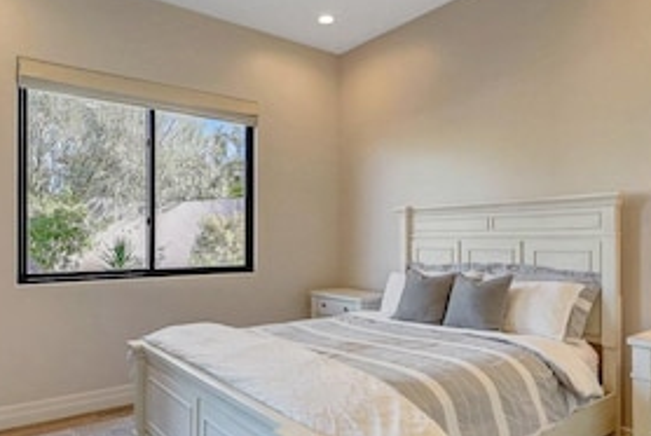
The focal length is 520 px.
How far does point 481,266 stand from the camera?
12.0 ft

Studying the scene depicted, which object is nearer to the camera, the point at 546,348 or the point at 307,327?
the point at 546,348

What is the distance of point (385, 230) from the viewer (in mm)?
4629

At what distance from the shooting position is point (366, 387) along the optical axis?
1.90 metres

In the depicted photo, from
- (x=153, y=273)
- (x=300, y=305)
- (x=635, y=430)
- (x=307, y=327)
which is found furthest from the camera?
(x=300, y=305)

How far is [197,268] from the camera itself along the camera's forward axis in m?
4.28

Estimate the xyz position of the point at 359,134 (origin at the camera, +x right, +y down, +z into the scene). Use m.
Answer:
(0.31, -0.77, 4.89)

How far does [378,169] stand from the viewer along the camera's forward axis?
4691 mm

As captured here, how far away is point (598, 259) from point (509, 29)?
1696mm

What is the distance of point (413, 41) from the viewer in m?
4.39

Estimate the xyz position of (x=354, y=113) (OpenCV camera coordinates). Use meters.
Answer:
(0.27, -0.98, 4.95)

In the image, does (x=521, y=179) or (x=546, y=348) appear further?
(x=521, y=179)

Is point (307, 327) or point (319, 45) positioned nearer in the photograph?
point (307, 327)

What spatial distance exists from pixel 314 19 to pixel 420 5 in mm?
862

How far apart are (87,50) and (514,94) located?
3.00 metres

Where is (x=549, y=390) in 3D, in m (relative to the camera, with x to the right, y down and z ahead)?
(1.07, 0.83, 2.51)

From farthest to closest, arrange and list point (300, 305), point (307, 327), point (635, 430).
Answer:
1. point (300, 305)
2. point (307, 327)
3. point (635, 430)

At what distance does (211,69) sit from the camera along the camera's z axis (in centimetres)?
423

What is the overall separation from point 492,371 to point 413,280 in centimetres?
119

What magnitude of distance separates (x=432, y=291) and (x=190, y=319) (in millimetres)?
1927

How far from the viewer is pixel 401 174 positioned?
447cm

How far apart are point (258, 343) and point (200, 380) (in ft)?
1.29

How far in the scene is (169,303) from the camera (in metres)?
3.99
